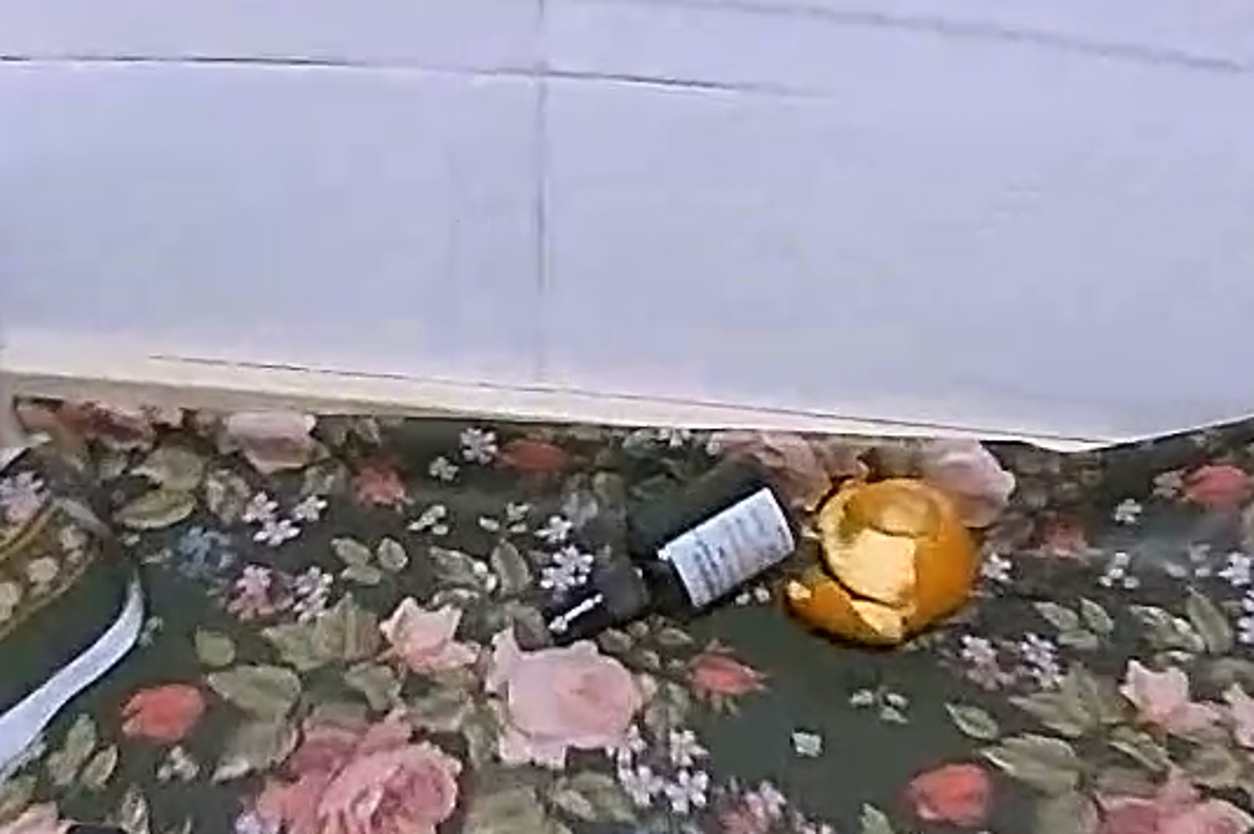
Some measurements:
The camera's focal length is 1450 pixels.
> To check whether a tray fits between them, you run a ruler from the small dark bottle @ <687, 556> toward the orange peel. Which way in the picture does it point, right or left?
Right
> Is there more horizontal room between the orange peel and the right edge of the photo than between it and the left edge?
No
